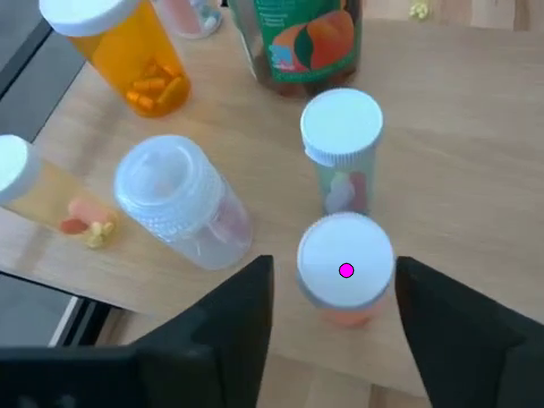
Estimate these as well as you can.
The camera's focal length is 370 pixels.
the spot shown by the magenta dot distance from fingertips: 1.5 centimeters
